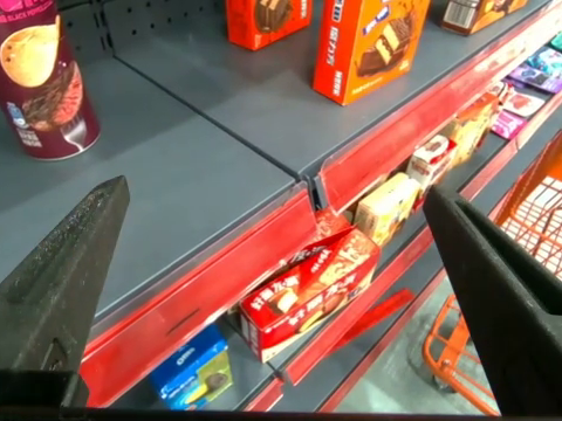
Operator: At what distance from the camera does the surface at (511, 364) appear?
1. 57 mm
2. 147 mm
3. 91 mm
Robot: 3
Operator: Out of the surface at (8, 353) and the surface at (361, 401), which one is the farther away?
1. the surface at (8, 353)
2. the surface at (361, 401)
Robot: 2
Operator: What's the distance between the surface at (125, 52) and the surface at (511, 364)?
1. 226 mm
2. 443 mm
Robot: 2
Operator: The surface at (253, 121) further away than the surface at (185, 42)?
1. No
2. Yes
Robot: 1
